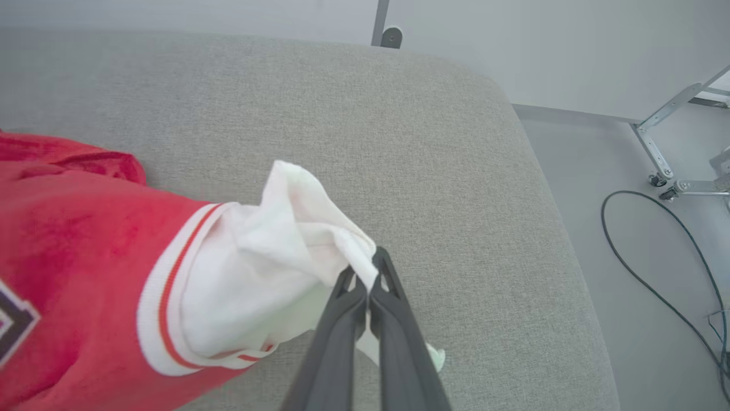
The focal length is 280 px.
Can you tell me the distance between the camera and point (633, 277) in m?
0.70

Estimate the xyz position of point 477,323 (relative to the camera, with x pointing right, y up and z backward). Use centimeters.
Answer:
(8.8, -7.7, -22.1)

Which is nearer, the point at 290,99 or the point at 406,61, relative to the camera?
the point at 290,99

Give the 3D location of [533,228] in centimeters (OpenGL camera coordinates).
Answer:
(16.9, -0.2, -28.0)

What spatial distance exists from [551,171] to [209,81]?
89.3 cm

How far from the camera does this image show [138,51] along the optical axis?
283 millimetres

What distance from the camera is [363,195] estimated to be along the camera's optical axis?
9.71 inches

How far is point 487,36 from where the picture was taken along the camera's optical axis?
605mm

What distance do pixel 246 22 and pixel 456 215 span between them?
1.668 feet

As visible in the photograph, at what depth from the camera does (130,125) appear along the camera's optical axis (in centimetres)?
23.3

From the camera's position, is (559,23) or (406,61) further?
(559,23)

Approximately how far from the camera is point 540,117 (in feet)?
2.95

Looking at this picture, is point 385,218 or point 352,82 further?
point 352,82

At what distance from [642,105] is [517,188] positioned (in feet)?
2.99

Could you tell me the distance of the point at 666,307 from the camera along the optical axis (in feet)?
2.20

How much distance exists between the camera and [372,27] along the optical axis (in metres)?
0.52

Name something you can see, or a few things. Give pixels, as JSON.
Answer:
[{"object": "garment", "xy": [74, 239]}, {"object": "black cable", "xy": [655, 274]}]

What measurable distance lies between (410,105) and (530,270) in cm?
21.3
